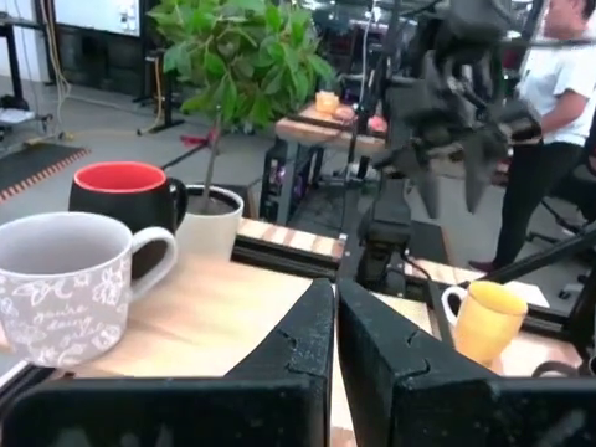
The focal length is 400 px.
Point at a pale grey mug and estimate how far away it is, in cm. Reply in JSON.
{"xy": [58, 298], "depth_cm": 28.0}
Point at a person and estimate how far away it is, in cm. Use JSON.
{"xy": [553, 75], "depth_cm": 185.4}
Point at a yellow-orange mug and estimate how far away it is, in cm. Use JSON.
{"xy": [486, 316], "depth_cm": 58.0}
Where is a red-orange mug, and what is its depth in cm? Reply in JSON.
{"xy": [126, 198], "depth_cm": 37.4}
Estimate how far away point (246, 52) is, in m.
0.53
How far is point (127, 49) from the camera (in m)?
5.10
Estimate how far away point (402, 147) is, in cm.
46.8
